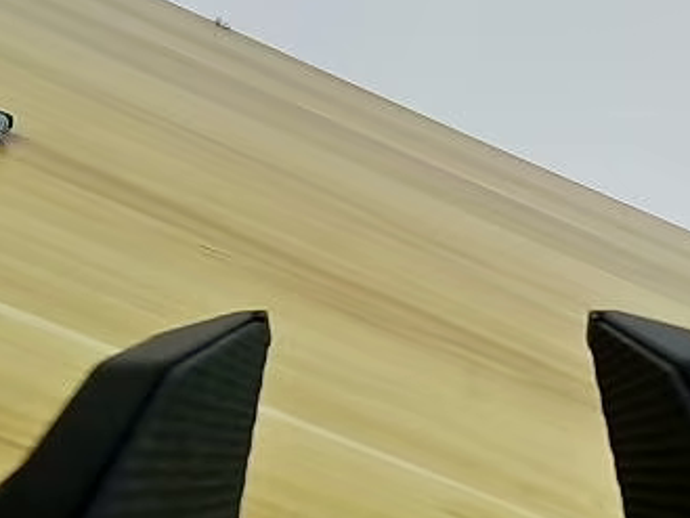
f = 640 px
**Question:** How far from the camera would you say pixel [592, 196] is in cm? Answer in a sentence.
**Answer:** By my estimate, pixel [592, 196] is 62.9 cm from the camera.

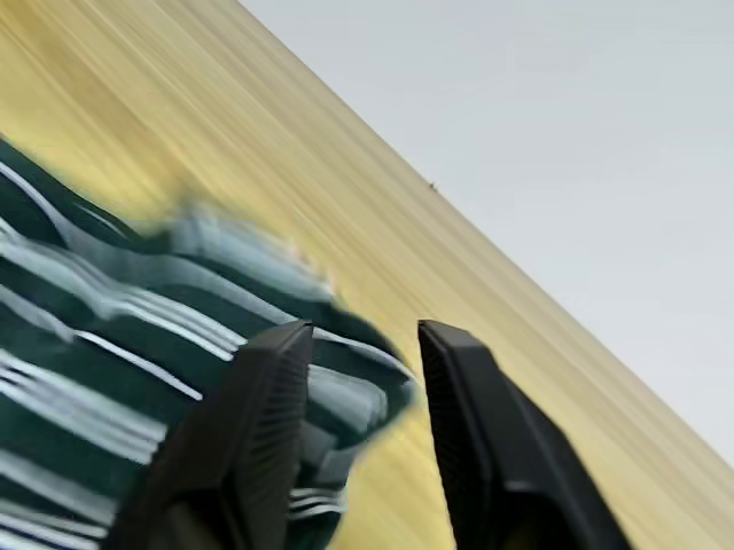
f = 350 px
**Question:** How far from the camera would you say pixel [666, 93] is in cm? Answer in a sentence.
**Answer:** By my estimate, pixel [666, 93] is 40.5 cm from the camera.

